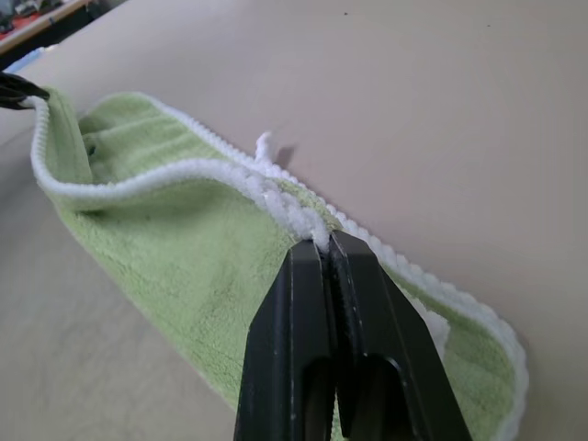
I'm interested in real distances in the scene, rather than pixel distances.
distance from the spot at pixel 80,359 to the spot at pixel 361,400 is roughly 178 millimeters
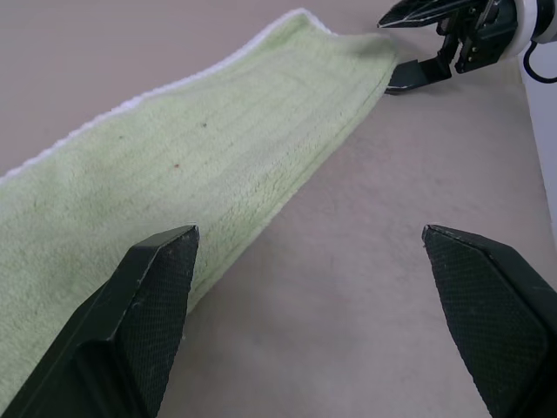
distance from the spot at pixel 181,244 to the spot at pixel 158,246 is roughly 13 millimeters
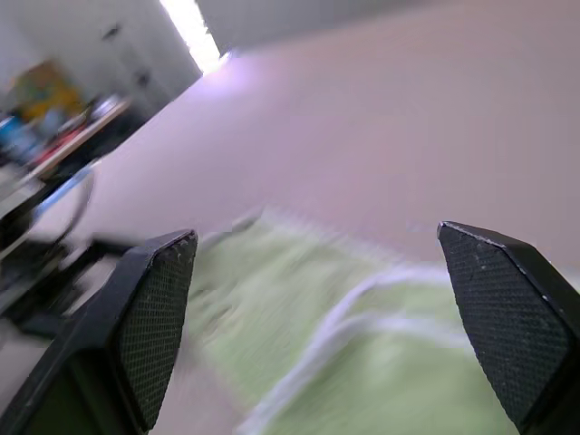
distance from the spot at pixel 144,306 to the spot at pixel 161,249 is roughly 15 millimeters
